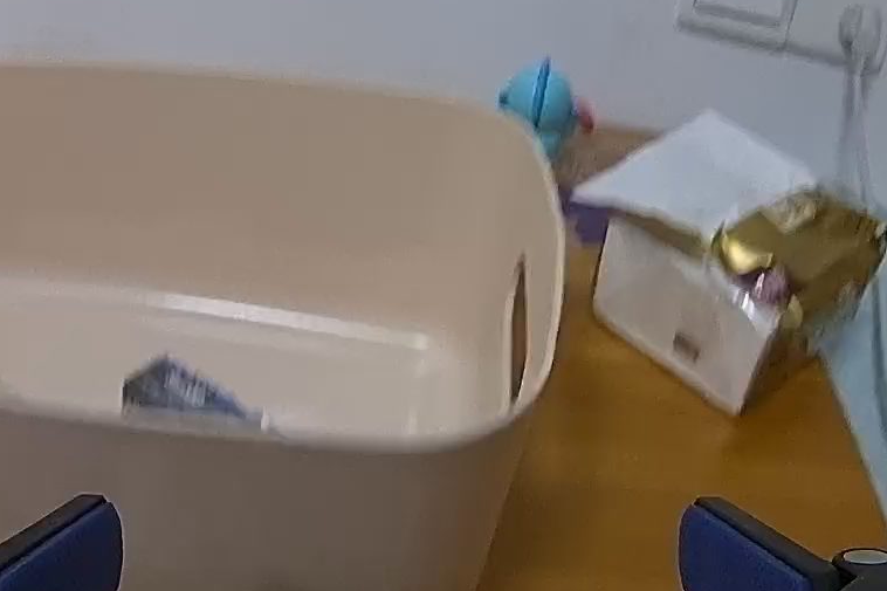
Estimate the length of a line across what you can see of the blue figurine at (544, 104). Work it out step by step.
Physical size ≈ 5.3 cm
Endpoints: (516, 74), (572, 134)
Size in the image = √((572 − 516)² + (134 − 74)²) = 82 px
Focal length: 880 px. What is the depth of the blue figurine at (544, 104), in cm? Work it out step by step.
Distance = focal length × physical size ÷ size in the image = 880 × 5.3 ÷ 82 = 56.9 cm
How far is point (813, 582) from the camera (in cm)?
9.3
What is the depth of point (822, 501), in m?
0.337
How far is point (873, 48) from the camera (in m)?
0.572
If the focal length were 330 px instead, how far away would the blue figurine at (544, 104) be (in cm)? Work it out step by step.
Distance = focal length × physical size ÷ size in the image = 330 × 5.3 ÷ 82 = 21.3 cm
